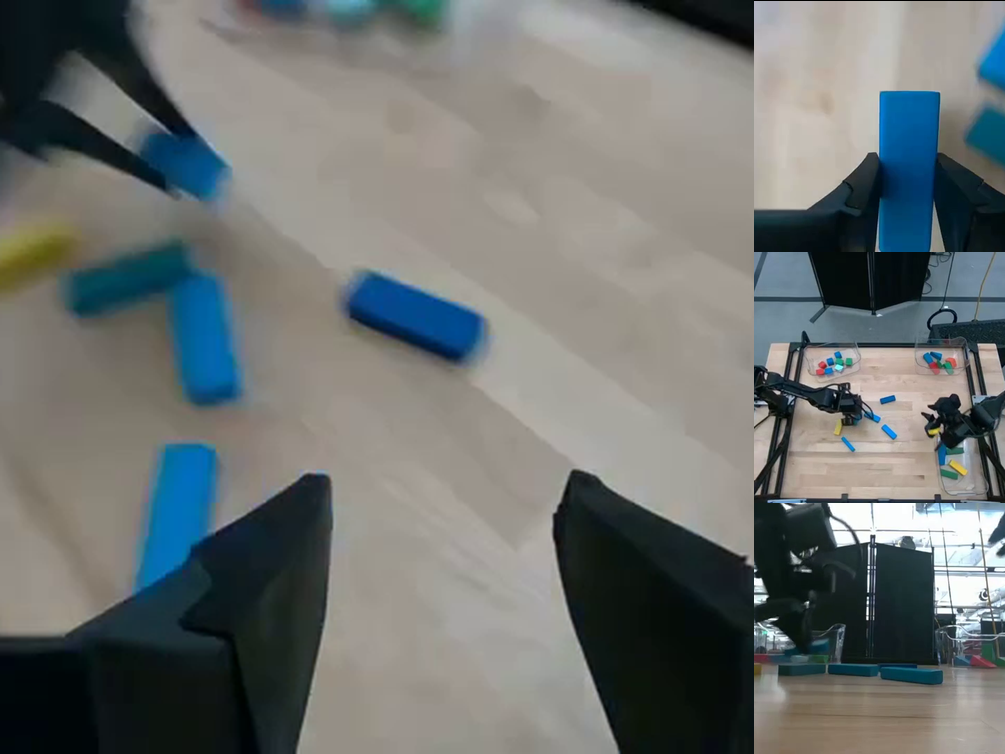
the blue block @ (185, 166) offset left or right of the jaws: Left by 12.0 cm
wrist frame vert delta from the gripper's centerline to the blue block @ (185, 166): Up by 3.7 cm
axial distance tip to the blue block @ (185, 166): 28.8 cm
